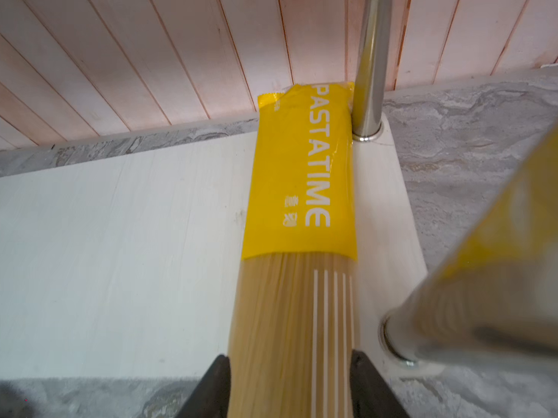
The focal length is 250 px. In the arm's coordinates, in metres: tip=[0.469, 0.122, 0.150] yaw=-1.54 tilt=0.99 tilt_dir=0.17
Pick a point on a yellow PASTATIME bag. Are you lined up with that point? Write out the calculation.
Yellow PASTATIME bag: at (300, 216)
Going straight down, the gripper lands at: (308, 371)
Gap right in the picture ≈ -0.002 m
Gap up in the picture ≈ 0.084 m
Picture right, in the arm's axes = (cos(yaw), sin(yaw)) = (cos(-1.54), sin(-1.54)) = (0.031, -1.000)
Picture up, in the arm's axes = (-sin(yaw), cos(yaw)) = (1.000, 0.031)
Move = gap right · picture right + gap up · picture up = -0.002 · (0.031, -1.000) + 0.084 · (1.000, 0.031) = (0.084, 0.005) m
Target = tip + move = (0.469, 0.122) + (0.084, 0.005) = (0.553, 0.127) m
Length of the move = √(0.084² + 0.005²) = 0.084 m
Lined up (within 0.02 m)? 0.084 ≥ 0.02, so no
